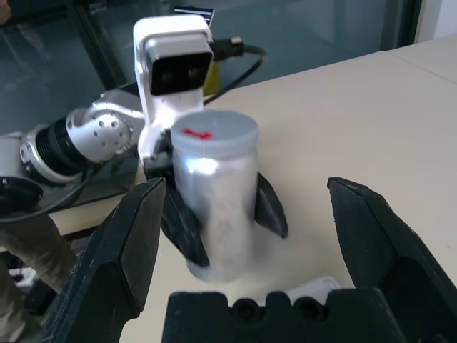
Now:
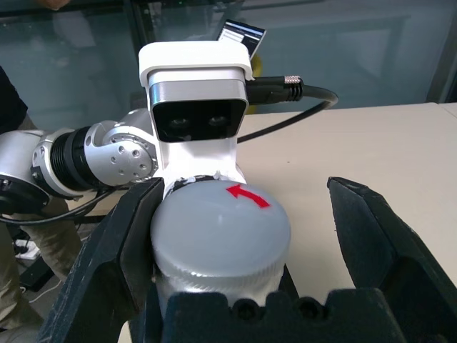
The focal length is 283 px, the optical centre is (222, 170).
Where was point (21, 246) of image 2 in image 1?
[15, 275]
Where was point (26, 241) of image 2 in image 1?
[20, 269]
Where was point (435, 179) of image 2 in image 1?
[390, 114]
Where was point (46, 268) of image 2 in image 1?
[46, 289]
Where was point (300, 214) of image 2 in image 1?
[275, 167]
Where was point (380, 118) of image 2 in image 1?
[336, 73]
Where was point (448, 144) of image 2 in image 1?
[397, 83]
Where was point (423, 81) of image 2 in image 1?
[372, 36]
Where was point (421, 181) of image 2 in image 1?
[378, 118]
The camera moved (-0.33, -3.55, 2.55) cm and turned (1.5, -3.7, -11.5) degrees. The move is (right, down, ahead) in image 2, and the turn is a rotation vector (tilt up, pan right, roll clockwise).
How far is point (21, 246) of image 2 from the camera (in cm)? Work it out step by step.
Same point in image 1: (15, 275)
Lens distortion: small
Corrected for the turn = (15, 275) rotated by (-1.5, 3.7, 11.5) degrees = (24, 238)
Parallax in y = 238 - 246 = -8 px, too small to triangulate
Estimated depth ≈ 141.1 cm
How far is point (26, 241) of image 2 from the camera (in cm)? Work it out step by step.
Same point in image 1: (20, 269)
Lens distortion: small
Corrected for the turn = (20, 269) rotated by (-1.5, 3.7, 11.5) degrees = (29, 234)
Parallax in y = 234 - 241 = -7 px, too small to triangulate
Estimated depth ≈ 142.9 cm
